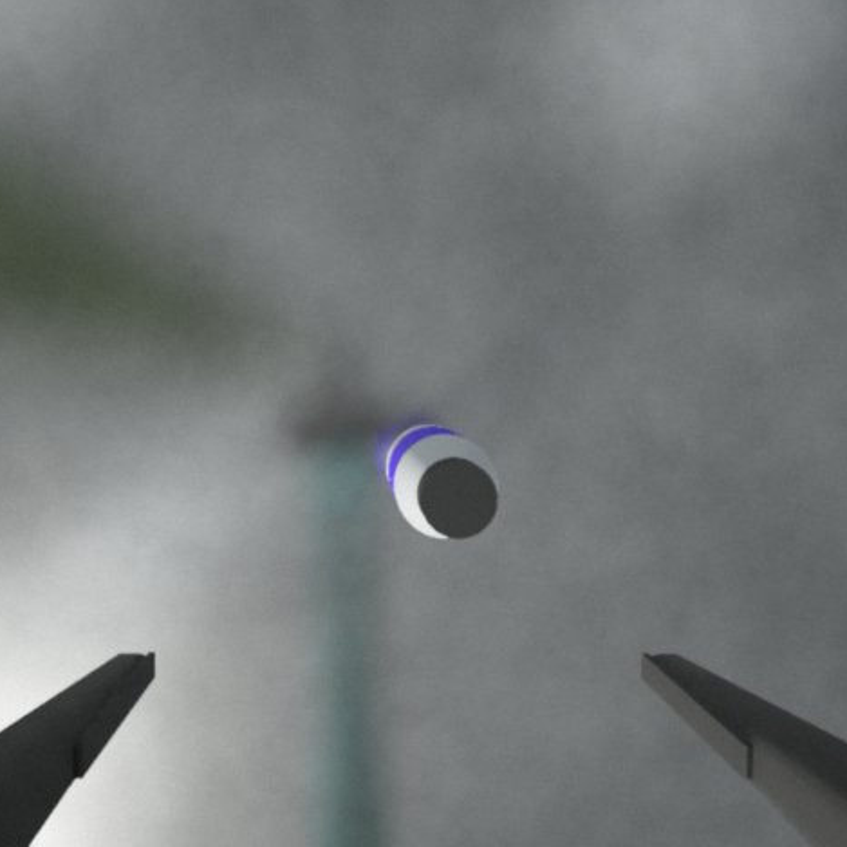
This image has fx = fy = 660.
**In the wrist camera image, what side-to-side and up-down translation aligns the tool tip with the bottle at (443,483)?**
2.4 cm to the right, then 2.6 cm up

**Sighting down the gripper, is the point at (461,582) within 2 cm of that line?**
No

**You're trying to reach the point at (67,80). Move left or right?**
Left

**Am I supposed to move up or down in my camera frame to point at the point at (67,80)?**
Up

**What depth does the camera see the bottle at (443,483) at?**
25.0 cm

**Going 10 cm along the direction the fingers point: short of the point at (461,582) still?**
Yes

